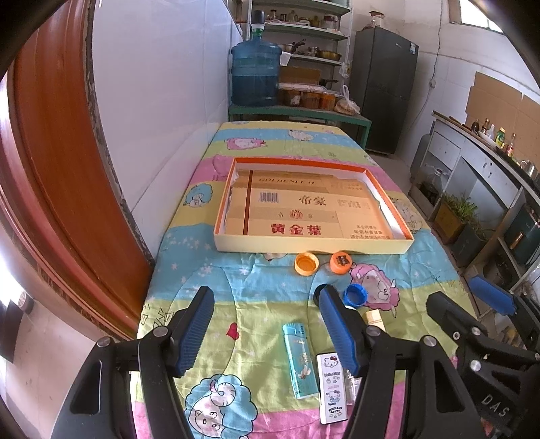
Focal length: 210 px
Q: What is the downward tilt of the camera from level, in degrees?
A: 41
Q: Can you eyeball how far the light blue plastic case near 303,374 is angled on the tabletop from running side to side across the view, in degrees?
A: 82
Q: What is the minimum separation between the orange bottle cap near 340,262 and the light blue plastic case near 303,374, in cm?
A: 9
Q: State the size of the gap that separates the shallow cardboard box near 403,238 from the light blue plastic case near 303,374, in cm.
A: 10
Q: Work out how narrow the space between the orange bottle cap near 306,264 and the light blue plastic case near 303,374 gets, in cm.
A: 7
